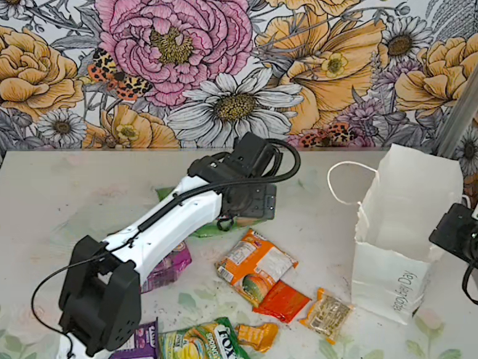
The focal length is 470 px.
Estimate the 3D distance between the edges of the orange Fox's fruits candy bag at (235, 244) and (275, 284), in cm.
11.9
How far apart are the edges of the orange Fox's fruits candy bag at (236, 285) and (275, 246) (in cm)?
12.6
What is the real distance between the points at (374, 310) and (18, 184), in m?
0.867
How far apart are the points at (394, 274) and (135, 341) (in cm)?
47.3
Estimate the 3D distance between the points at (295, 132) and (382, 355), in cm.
59.3
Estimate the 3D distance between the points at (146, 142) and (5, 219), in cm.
40.0
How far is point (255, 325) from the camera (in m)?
0.922
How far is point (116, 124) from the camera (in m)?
1.201
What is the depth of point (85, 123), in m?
1.193
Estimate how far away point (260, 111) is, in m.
1.175
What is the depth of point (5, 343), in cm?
90.5
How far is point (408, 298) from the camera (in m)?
0.837
